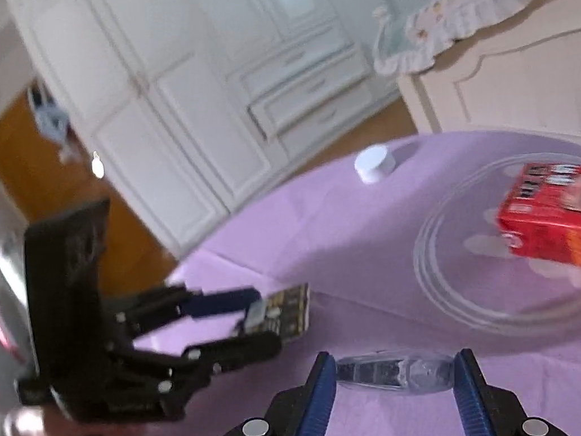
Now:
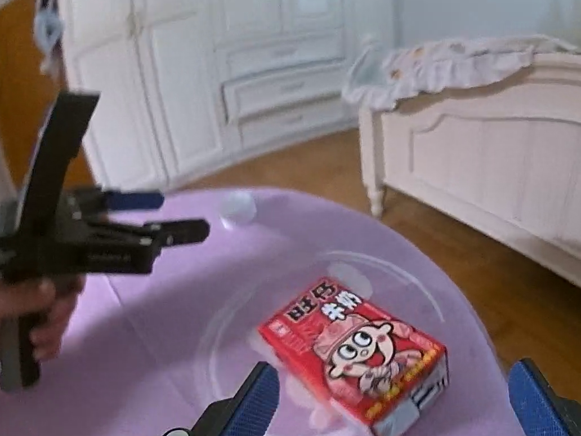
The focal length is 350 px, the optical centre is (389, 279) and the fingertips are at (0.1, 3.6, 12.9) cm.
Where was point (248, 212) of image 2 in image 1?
[389, 160]
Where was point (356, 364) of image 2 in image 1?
out of view
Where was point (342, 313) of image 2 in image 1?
[569, 178]
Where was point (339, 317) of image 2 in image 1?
[569, 181]
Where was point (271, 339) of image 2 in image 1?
[517, 220]
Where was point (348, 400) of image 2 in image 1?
out of view
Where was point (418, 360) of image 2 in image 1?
out of view
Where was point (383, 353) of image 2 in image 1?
out of view
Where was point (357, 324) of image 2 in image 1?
out of view
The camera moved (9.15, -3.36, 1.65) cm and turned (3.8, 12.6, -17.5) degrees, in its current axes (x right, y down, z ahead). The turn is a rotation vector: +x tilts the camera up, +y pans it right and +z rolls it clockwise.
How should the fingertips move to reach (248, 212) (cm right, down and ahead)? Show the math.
Same point in image 1: (389, 160)
Lens distortion: too large to triangulate
Estimated depth ≈ 30.1 cm
Right of the camera ≈ -13.0 cm
Down from the camera ≈ -6.2 cm
Offset = (right, down, depth) - fingertips = (-13.0, -6.2, 30.1) - (0.1, 3.6, 12.9) = (-13.1, -9.8, 17.2) cm
Would the fingertips close on that exact spot? no
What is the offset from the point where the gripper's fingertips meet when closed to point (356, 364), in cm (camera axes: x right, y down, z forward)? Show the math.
Same point in image 1: out of view, so can't triangulate
Estimated depth ≈ 14.5 cm
Right of the camera = (x - centre x) * depth / focal length = (356 - 389) * 14.5 / 350 = -1.4 cm
Down from the camera = (y - centre y) * depth / focal length = (364 - 279) * 14.5 / 350 = 3.5 cm
Offset = (right, down, depth) - fingertips = (-1.4, 3.5, 14.5) - (0.1, 3.6, 12.9) = (-1.5, -0.1, 1.6) cm
Would the fingertips close on that exact spot? no
